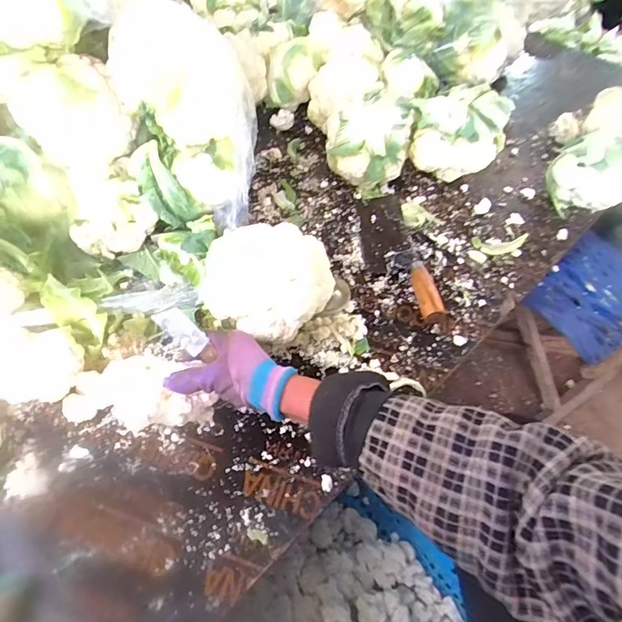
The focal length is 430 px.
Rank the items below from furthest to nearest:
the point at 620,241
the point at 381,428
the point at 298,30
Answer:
the point at 620,241
the point at 298,30
the point at 381,428

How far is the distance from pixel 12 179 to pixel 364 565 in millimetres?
818

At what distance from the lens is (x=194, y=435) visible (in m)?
0.523

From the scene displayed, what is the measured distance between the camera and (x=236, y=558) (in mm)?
450

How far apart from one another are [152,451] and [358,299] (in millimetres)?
348

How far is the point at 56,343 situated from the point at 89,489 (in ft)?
0.628

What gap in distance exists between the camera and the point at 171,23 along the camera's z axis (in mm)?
574

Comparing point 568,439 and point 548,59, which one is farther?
point 548,59

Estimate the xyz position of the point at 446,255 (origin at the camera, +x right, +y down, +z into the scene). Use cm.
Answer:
(22.7, -9.3, 72.7)

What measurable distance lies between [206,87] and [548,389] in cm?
89.4

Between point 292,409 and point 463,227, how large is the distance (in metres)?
0.532

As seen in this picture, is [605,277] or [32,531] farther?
[605,277]

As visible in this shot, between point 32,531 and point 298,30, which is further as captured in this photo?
point 298,30

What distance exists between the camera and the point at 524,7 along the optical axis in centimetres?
124.7

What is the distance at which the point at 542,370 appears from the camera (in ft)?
3.053

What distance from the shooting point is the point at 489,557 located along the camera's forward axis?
33.7cm

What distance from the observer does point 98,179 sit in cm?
63.5

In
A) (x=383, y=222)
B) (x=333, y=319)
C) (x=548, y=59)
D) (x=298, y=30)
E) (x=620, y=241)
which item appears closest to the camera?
(x=333, y=319)

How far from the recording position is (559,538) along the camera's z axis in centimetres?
29.5

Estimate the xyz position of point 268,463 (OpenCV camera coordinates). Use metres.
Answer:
(-0.050, 0.179, 0.508)

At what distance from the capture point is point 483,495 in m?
0.343

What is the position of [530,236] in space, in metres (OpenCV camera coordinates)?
(0.398, -0.135, 0.783)

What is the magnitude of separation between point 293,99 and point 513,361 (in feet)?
2.595
